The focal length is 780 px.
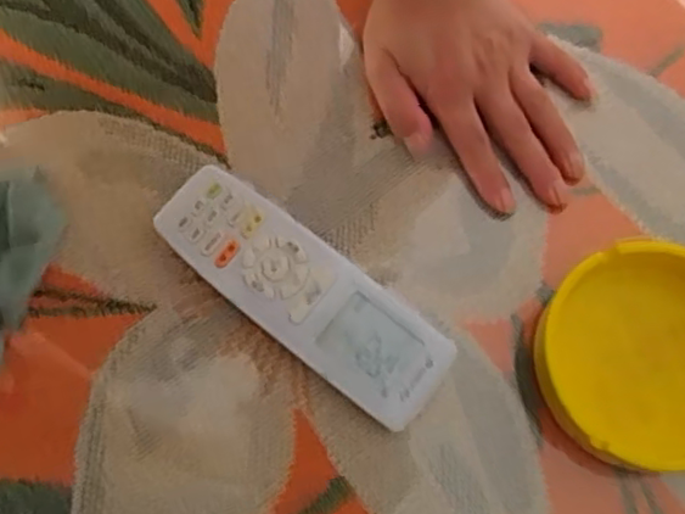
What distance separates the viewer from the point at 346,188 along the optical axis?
42.2cm

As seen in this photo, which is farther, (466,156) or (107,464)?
(466,156)

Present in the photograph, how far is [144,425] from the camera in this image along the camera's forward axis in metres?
0.381

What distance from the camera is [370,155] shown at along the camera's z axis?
0.429 metres

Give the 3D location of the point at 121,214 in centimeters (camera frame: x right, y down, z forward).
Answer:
(-11.9, -2.3, 41.9)

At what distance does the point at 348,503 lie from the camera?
368 millimetres

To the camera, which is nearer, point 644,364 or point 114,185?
point 644,364

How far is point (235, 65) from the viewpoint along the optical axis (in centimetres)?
44.4

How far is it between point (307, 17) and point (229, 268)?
0.168m

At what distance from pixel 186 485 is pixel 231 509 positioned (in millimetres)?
25

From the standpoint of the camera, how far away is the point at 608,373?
0.378m

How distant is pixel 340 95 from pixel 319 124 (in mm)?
23

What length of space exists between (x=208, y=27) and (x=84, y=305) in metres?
0.175

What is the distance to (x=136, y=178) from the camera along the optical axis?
1.395 ft

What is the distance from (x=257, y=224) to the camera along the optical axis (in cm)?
38.6

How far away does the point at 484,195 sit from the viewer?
410mm

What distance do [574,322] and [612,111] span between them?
0.130 metres

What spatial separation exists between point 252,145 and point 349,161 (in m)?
0.054

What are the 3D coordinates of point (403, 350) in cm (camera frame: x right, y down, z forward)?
(2.9, 4.5, 37.6)

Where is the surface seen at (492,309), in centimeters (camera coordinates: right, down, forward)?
(7.7, 2.7, 39.8)
